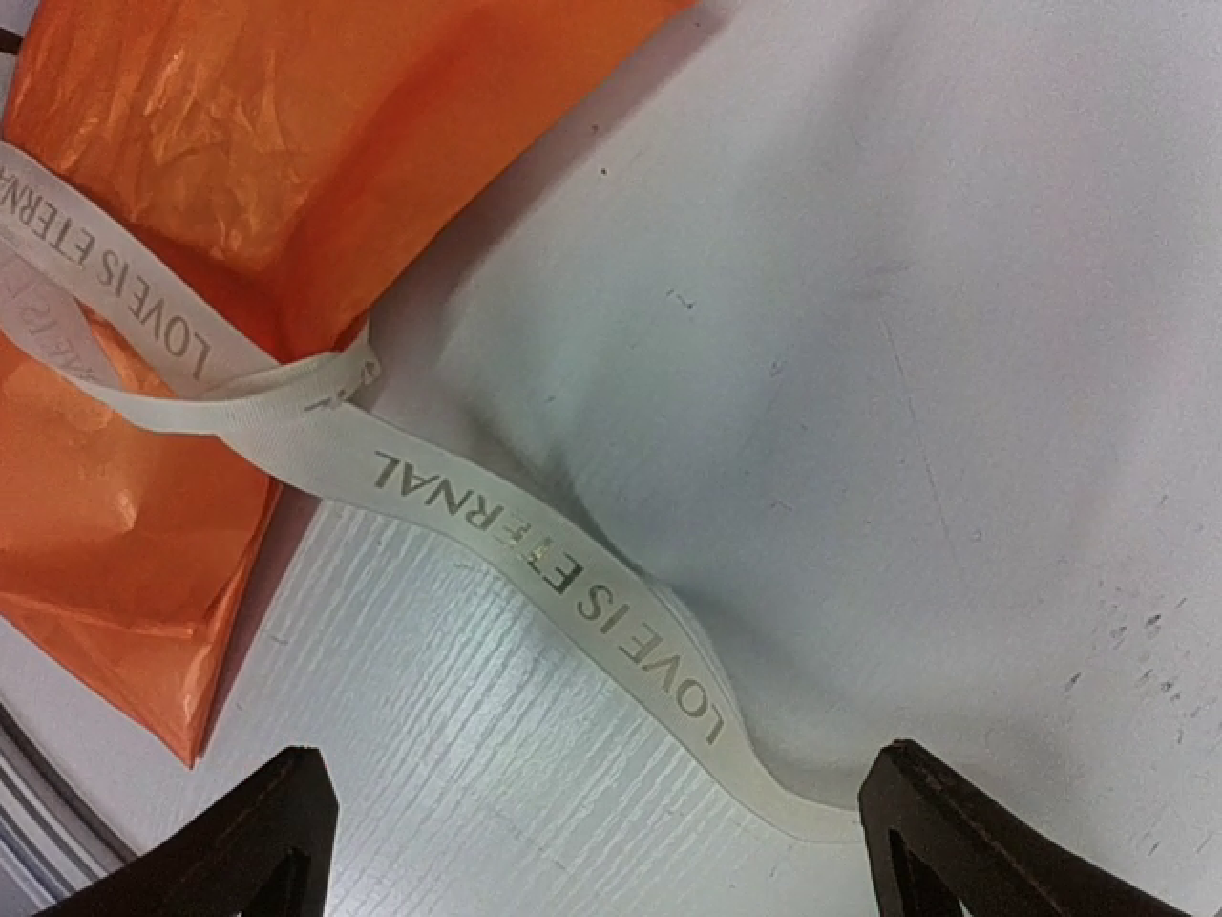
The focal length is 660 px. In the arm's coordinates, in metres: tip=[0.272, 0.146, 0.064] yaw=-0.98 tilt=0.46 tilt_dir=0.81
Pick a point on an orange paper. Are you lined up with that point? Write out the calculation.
Orange paper: at (287, 144)
Going straight down, the gripper lands at: (636, 654)
Offset right in the image ≈ -0.082 m
Offset up in the image ≈ 0.129 m
Image right, in the arm's axes = (cos(yaw), sin(yaw)) = (cos(-0.98), sin(-0.98)) = (0.557, -0.830)
Image up, in the arm's axes = (-sin(yaw), cos(yaw)) = (0.830, 0.557)
Move = offset right · image right + offset up · image up = -0.082 · (0.557, -0.830) + 0.129 · (0.830, 0.557) = (0.061, 0.140) m
Target = tip + move = (0.272, 0.146) + (0.061, 0.140) = (0.333, 0.286) m
Length of the move = √(0.061² + 0.140²) = 0.153 m
Lined up (within 0.02 m)? 0.153 ≥ 0.02, so no
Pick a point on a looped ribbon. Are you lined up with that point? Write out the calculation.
Looped ribbon: at (287, 419)
Going straight down, the gripper lands at: (636, 654)
Offset right in the image ≈ -0.072 m
Offset up in the image ≈ 0.059 m
Image right, in the arm's axes = (cos(yaw), sin(yaw)) = (cos(-0.98), sin(-0.98)) = (0.557, -0.830)
Image up, in the arm's axes = (-sin(yaw), cos(yaw)) = (0.830, 0.557)
Move = offset right · image right + offset up · image up = -0.072 · (0.557, -0.830) + 0.059 · (0.830, 0.557) = (0.009, 0.093) m
Target = tip + move = (0.272, 0.146) + (0.009, 0.093) = (0.281, 0.239) m
Length of the move = √(0.009² + 0.093²) = 0.093 m
Lined up (within 0.02 m)? 0.093 ≥ 0.02, so no
